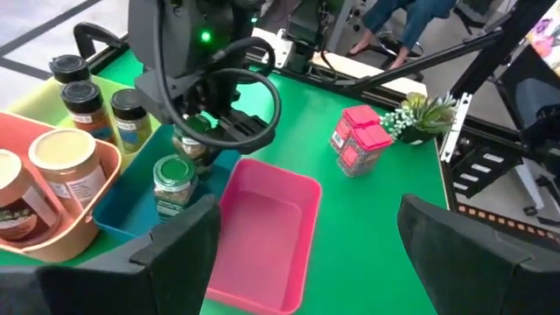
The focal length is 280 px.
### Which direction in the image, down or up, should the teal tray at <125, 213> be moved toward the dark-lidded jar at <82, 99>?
Up

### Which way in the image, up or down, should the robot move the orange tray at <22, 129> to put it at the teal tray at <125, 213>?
Down

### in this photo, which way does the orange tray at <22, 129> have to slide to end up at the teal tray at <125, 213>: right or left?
Right

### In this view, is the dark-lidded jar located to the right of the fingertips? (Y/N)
N

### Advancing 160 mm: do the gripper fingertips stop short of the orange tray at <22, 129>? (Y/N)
Y

